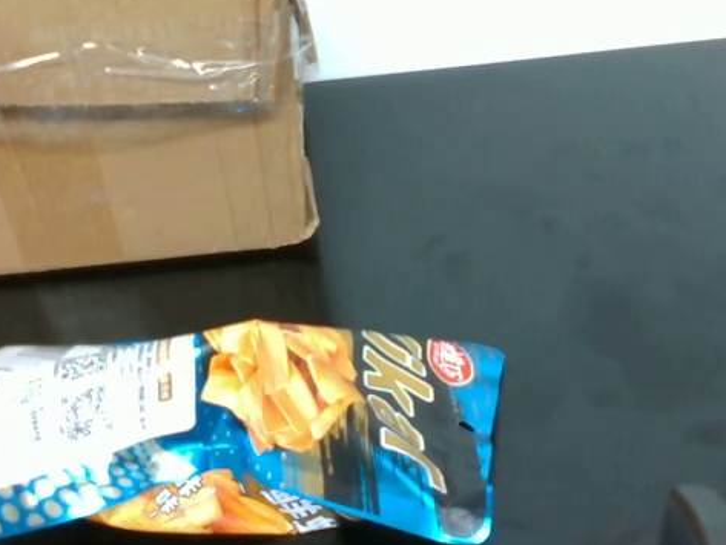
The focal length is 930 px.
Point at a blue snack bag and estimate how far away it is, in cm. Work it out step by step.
Pixel: (214, 438)
Edges: (210, 330), (211, 532)
Size in pixels = sqrt((211 - 210)**2 + (532 - 330)**2) = 202 px
Real size ~ 7.8 cm
Depth = focal length * real size / size in pixels = 930 * 7.8 / 202 = 35.9 cm
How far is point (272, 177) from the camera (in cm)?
46.0
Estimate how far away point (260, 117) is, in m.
0.43
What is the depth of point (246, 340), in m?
0.35
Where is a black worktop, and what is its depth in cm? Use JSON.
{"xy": [591, 223], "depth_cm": 49.8}
